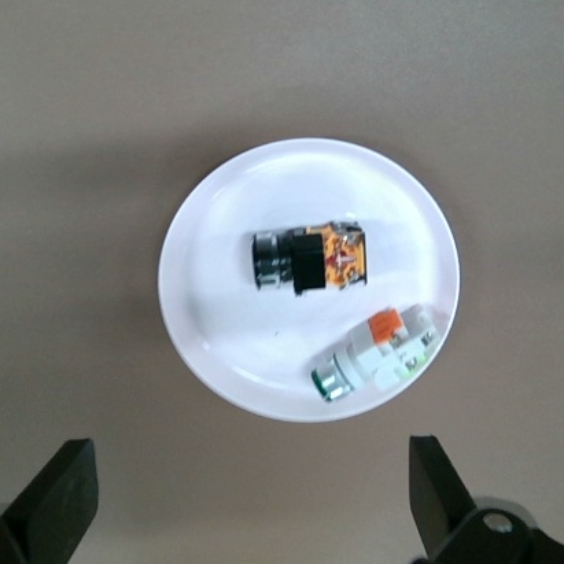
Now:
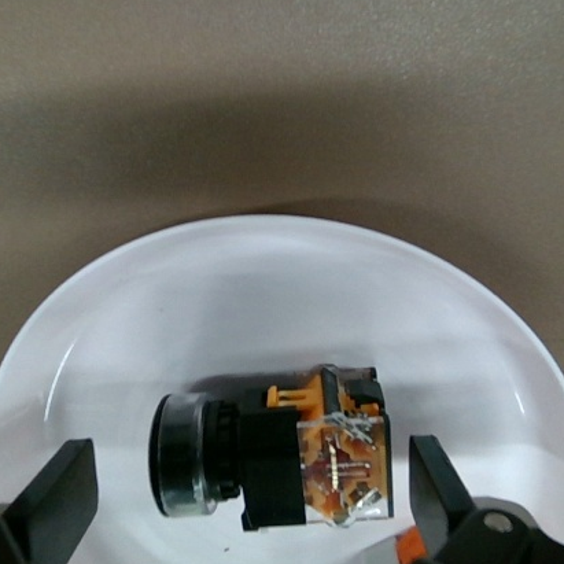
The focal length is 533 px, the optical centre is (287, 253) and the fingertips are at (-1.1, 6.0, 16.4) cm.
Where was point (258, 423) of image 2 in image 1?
[302, 239]
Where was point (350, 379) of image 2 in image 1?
[345, 224]
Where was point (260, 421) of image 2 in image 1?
[303, 239]
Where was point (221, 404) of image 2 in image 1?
[283, 235]
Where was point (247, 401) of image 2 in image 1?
[297, 232]
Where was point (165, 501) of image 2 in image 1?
[261, 275]
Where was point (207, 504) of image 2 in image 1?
[279, 282]
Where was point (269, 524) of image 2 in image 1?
[308, 287]
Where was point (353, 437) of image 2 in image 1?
[348, 242]
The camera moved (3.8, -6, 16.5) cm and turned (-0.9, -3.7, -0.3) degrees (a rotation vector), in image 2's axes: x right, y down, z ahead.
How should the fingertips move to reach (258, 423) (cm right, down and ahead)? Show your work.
Same point in image 1: (302, 239)
Lens distortion: small
Corrected for the turn = (302, 239) rotated by (0.9, 3.7, 0.3) degrees = (337, 231)
Parallax in y = 231 - 423 = -192 px
Pixels from centre = 231 - 253 = -22 px
Depth = (focal length * move down - pixels from centre * move ahead) / parallax = (533 * (-6) - (-22) * 16.5) / (-192) = (-3198 - (-363)) / (-192) = -2835 / (-192) = 14.8 cm
Right of the camera = (x - centre x) * depth / focal length = (258 - 287) * 14.8 / 533 = -0.8 cm
Down from the camera = (y - centre y) * depth / focal length = (423 - 253) * 14.8 / 533 = 4.7 cm
Offset = (right, down, depth) - fingertips = (-0.8, 4.7, 14.8) - (-1.1, 6.0, 16.4) = (0.3, -1.3, -1.6) cm
Would the fingertips close on that exact spot? maybe
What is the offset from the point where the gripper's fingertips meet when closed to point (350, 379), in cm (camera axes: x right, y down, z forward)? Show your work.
Same point in image 1: (345, 224)
Lens distortion: small
Corrected for the turn = (345, 224) rotated by (0.9, 3.7, 0.3) degrees = (380, 216)
Parallax in y = 216 - 379 = -163 px
Pixels from centre = 216 - 253 = -37 px
Depth = (focal length * move down - pixels from centre * move ahead) / parallax = (533 * (-6) - (-37) * 16.5) / (-163) = (-3198 - (-610.5)) / (-163) = -2587.5 / (-163) = 15.9 cm
Right of the camera = (x - centre x) * depth / focal length = (350 - 287) * 15.9 / 533 = 1.9 cm
Down from the camera = (y - centre y) * depth / focal length = (379 - 253) * 15.9 / 533 = 3.8 cm
Offset = (right, down, depth) - fingertips = (1.9, 3.8, 15.9) - (-1.1, 6.0, 16.4) = (3.0, -2.2, -0.5) cm
Would the fingertips close on that exact spot? no
